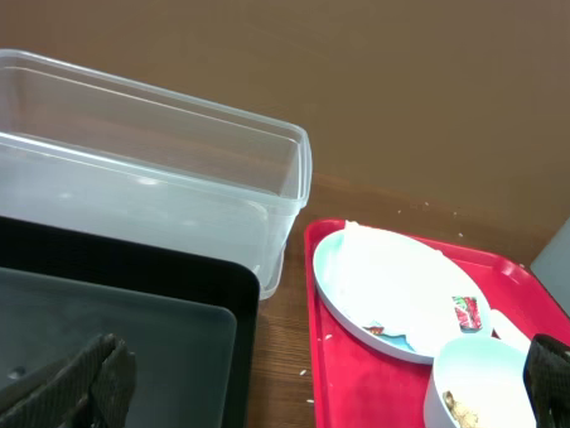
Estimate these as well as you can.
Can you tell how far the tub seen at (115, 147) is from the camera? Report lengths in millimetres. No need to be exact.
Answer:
~476 millimetres.
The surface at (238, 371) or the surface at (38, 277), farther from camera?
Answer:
The surface at (38, 277).
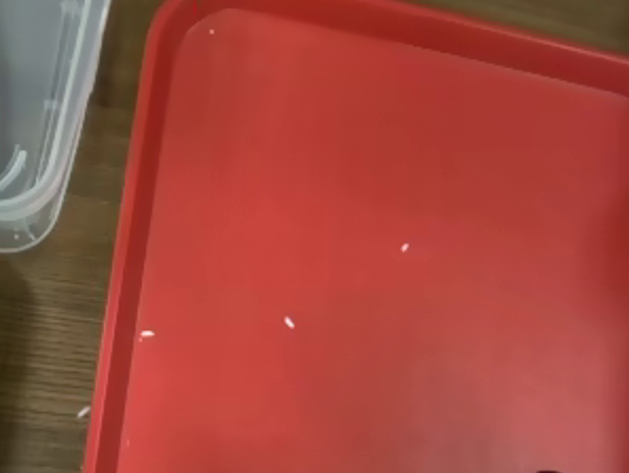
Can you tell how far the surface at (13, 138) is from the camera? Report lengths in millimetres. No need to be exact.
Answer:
~283 millimetres.
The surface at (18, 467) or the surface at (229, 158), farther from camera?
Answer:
The surface at (229, 158).
